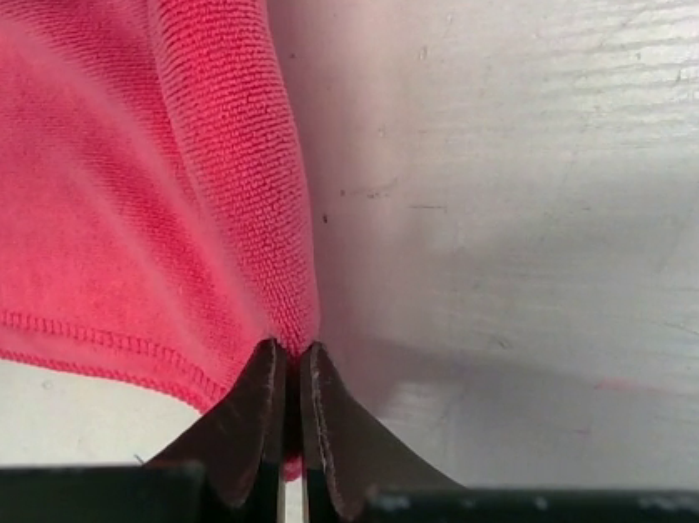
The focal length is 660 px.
I'd like the distance from the camera to the surface at <581, 74>. Report lengths in cm.
Answer: 14.2 cm.
If I'm looking through this camera, how far away is the surface at <573, 29>, in cm?
Answer: 14.1 cm.
What distance is the surface at <319, 170> from the camera at, in cm?
Answer: 17.0 cm.
Distance from the surface at <174, 154> to the surface at <573, 29>, in cm?
Answer: 10.5 cm.
please estimate depth for the surface at <174, 154>
Report lengths in cm.
Answer: 18.1 cm.
What depth does the camera see the surface at <357, 110> at, in cm?
Answer: 16.3 cm.
How far is the surface at <688, 412> from where the picture was taken, in cm?
Answer: 14.2 cm.
